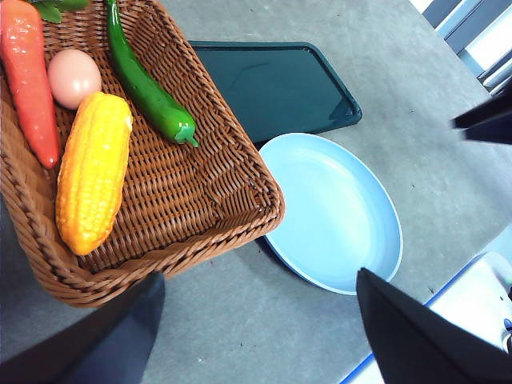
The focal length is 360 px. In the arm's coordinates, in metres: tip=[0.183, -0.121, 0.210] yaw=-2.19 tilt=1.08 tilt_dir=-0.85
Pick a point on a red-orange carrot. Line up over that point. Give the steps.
Red-orange carrot: pixel (28, 76)
Going straight down, the gripper lands: below the picture
Gap right in the picture ≈ -0.149 m
Gap up in the picture ≈ 0.197 m
Picture right, in the arm's axes = (cos(yaw), sin(yaw)) = (cos(-2.19), sin(-2.19)) = (-0.580, -0.814)
Picture up, in the arm's axes = (-sin(yaw), cos(yaw)) = (0.814, -0.580)
Move = gap right * picture right + gap up * picture up = -0.149 * (-0.580, -0.814) + 0.197 * (0.814, -0.580) = (0.247, 0.007) m
Target = tip + move = (0.183, -0.121) + (0.247, 0.007) = (0.430, -0.114) m
Distance to move = sqrt(0.247^2 + 0.007^2) = 0.247 m
Already lined up (within 0.02 m)? 0.247 >= 0.02, so no
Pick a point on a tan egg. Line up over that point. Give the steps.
Tan egg: pixel (74, 78)
Going straight down, the gripper lands: below the picture
Gap right in the picture ≈ -0.120 m
Gap up in the picture ≈ 0.213 m
Picture right, in the arm's axes = (cos(yaw), sin(yaw)) = (cos(-2.19), sin(-2.19)) = (-0.580, -0.814)
Picture up, in the arm's axes = (-sin(yaw), cos(yaw)) = (0.814, -0.580)
Move = gap right * picture right + gap up * picture up = -0.120 * (-0.580, -0.814) + 0.213 * (0.814, -0.580) = (0.243, -0.026) m
Target = tip + move = (0.183, -0.121) + (0.243, -0.026) = (0.426, -0.147) m
Distance to move = sqrt(0.243^2 + (-0.026)^2) = 0.244 m
Already lined up (within 0.02 m)? 0.244 >= 0.02, so no
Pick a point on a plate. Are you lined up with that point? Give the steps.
Plate: pixel (333, 213)
Going straight down, the gripper lands: below the picture
Gap right in the picture ≈ 0.170 m
Gap up in the picture ≈ 0.195 m
Picture right, in the arm's axes = (cos(yaw), sin(yaw)) = (cos(-2.19), sin(-2.19)) = (-0.580, -0.814)
Picture up, in the arm's axes = (-sin(yaw), cos(yaw)) = (0.814, -0.580)
Move = gap right * picture right + gap up * picture up = 0.170 * (-0.580, -0.814) + 0.195 * (0.814, -0.580) = (0.060, -0.251) m
Target = tip + move = (0.183, -0.121) + (0.060, -0.251) = (0.243, -0.372) m
Distance to move = sqrt(0.060^2 + (-0.251)^2) = 0.258 m
Lined up (within 0.02 m)? 0.258 >= 0.02, so no
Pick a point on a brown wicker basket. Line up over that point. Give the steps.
Brown wicker basket: pixel (191, 188)
Going straight down, the gripper lands: below the picture
Gap right in the picture ≈ -0.001 m
Gap up in the picture ≈ 0.167 m
Picture right, in the arm's axes = (cos(yaw), sin(yaw)) = (cos(-2.19), sin(-2.19)) = (-0.580, -0.814)
Picture up, in the arm's axes = (-sin(yaw), cos(yaw)) = (0.814, -0.580)
Move = gap right * picture right + gap up * picture up = -0.001 * (-0.580, -0.814) + 0.167 * (0.814, -0.580) = (0.137, -0.096) m
Target = tip + move = (0.183, -0.121) + (0.137, -0.096) = (0.320, -0.217) m
Distance to move = sqrt(0.137^2 + (-0.096)^2) = 0.167 m
Already lined up (within 0.02 m)? 0.167 >= 0.02, so no
